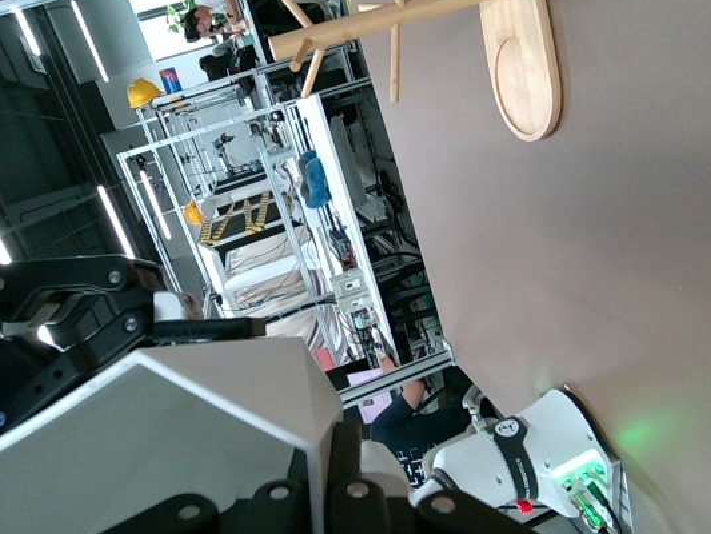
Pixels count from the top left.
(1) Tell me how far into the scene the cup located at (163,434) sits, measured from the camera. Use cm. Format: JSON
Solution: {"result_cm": 15.6}
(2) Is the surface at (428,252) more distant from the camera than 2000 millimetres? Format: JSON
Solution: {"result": false}
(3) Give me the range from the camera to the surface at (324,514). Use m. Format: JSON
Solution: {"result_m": 0.127}
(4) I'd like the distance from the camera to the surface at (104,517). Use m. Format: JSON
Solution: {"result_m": 0.150}
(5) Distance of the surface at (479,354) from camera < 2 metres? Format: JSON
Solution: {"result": true}
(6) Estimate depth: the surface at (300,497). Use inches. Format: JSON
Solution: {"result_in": 4.6}
